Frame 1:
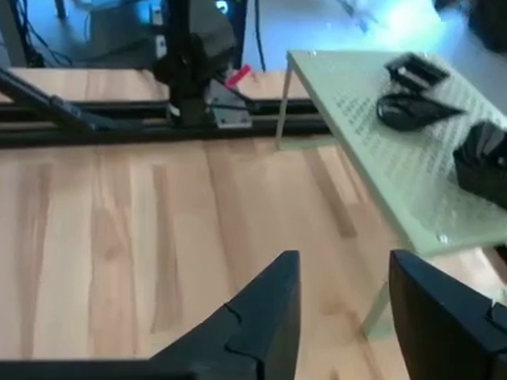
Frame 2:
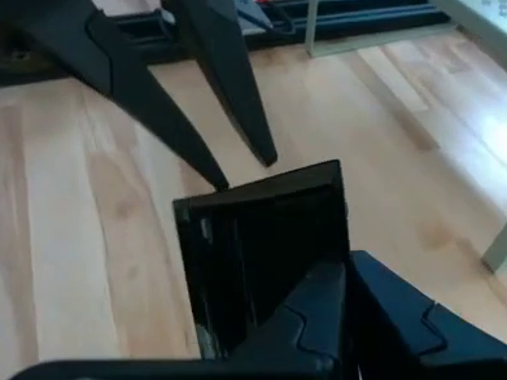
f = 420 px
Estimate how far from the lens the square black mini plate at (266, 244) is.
11.8 cm.
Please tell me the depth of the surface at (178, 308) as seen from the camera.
28.2 cm.
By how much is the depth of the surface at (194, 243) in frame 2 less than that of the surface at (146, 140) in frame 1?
47.5 cm.
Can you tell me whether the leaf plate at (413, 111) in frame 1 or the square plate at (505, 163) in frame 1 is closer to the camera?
The square plate.
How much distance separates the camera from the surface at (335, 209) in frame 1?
54.8 cm.
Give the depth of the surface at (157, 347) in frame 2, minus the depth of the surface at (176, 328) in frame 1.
-14.9 cm.
